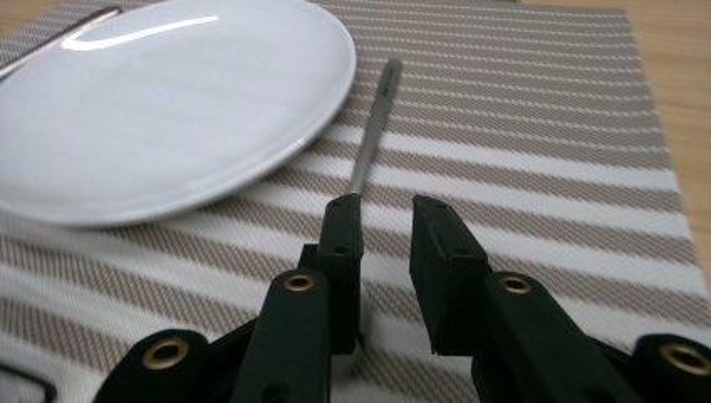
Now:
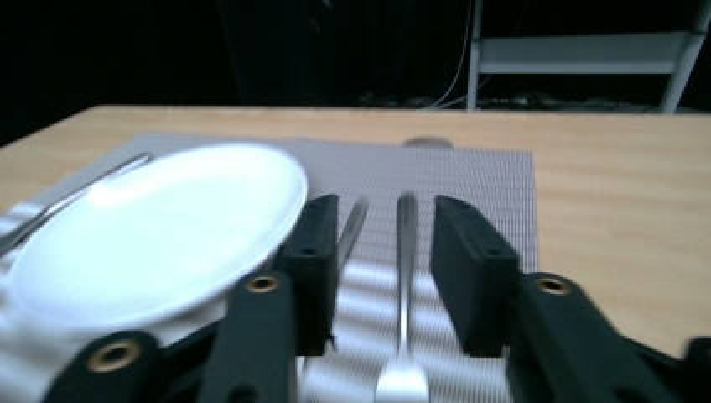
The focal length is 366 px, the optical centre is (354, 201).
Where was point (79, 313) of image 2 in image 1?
[76, 201]
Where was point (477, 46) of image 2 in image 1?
out of view
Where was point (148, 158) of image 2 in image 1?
[119, 12]
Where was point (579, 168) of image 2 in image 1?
[688, 30]
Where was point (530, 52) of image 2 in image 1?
out of view
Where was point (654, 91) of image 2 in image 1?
out of view
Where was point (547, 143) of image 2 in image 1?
[640, 0]
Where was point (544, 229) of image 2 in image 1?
[658, 101]
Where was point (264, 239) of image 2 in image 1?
[304, 109]
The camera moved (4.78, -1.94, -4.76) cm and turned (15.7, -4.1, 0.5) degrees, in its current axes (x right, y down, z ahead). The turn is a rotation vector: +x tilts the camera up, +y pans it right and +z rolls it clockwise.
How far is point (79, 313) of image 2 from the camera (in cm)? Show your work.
Match in image 1: (76, 201)
Lens distortion: small
Without the rotation = (76, 201) rotated by (-15.7, 4.1, -0.5) degrees = (106, 304)
Shift in x = 106 − 79 = 27 px
Pixels from centre = 106 − 354 = -248 px
Depth = (focal length × move right − pixels from centre × move ahead) / shift = (366 × 4.78 − (-248) × (-4.76)) / 27 = (1749.48 − 1180.48) / 27 = 569 / 27 = 21.1 cm
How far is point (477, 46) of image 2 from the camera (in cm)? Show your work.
Match in image 1: out of view, so can't triangulate
Depth ≈ 147.8 cm
